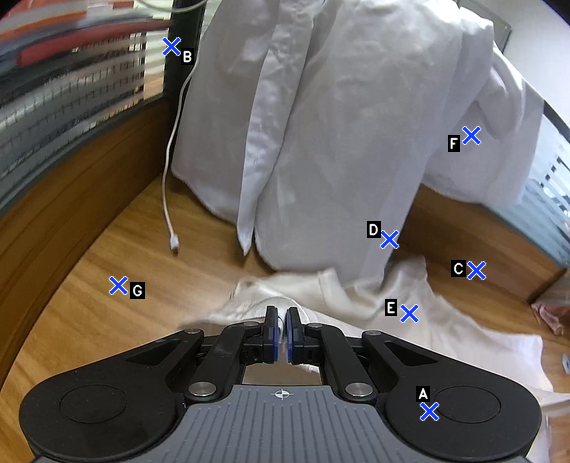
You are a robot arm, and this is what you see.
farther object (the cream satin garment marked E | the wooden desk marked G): cream satin garment
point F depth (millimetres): 248
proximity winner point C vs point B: point B
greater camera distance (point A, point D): point D
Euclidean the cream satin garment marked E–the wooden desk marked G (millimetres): 354
